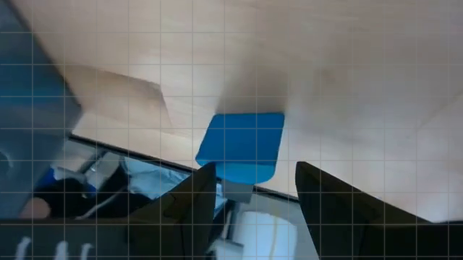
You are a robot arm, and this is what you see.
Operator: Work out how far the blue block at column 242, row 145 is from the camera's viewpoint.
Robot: 10.5 centimetres
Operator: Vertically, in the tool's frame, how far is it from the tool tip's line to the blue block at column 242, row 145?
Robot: Up: 1.2 centimetres
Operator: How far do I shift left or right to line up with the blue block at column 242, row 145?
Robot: Left: 0.6 centimetres
